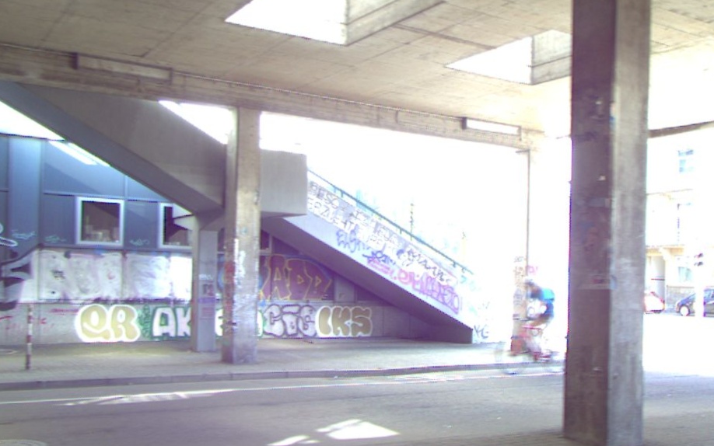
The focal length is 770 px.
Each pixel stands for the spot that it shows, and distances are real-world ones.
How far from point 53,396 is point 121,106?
18.7ft

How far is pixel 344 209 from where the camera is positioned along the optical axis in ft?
55.5

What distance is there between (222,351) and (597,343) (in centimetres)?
839

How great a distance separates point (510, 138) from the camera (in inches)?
679

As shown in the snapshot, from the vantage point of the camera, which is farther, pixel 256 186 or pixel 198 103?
pixel 198 103

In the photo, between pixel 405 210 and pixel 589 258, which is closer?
pixel 589 258

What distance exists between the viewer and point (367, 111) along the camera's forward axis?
15.3m

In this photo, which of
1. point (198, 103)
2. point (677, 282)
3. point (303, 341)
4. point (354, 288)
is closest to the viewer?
point (303, 341)

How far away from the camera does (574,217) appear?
686cm

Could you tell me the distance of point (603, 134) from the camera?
6.71 m

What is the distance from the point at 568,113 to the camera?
23.0ft

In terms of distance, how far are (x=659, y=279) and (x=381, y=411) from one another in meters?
50.2

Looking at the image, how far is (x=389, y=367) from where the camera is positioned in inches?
551

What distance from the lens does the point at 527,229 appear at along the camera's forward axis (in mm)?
17460

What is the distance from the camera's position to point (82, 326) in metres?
15.6

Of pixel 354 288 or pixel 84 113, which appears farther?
pixel 354 288

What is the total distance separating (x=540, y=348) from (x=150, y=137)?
26.1 ft

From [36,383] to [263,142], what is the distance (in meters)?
6.19

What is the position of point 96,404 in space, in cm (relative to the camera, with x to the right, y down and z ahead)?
(-299, 200, 856)

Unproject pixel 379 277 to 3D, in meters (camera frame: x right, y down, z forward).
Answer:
(0.54, 1.23, 18.06)

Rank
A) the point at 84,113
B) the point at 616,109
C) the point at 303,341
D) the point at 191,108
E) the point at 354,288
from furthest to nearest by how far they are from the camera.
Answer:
1. the point at 354,288
2. the point at 303,341
3. the point at 191,108
4. the point at 84,113
5. the point at 616,109

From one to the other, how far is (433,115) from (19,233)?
28.5 feet

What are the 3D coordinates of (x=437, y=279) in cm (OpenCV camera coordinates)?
(190, 129, 1821)
